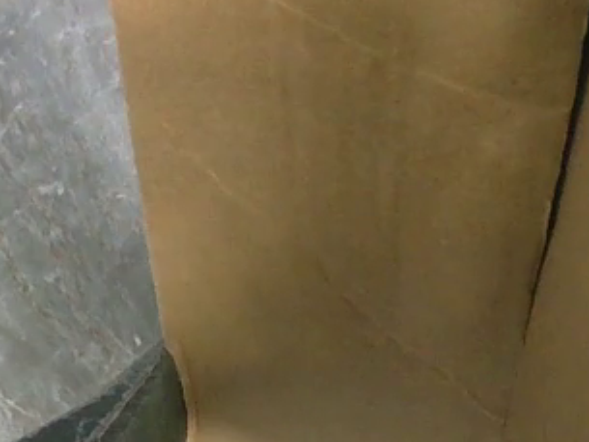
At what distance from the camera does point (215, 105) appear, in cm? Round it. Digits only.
11

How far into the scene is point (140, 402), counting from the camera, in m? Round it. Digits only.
0.11

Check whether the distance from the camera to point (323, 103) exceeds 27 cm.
nope

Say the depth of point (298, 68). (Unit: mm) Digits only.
108

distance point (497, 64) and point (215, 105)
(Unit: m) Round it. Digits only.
0.04

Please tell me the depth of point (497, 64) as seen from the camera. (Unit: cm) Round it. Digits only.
10

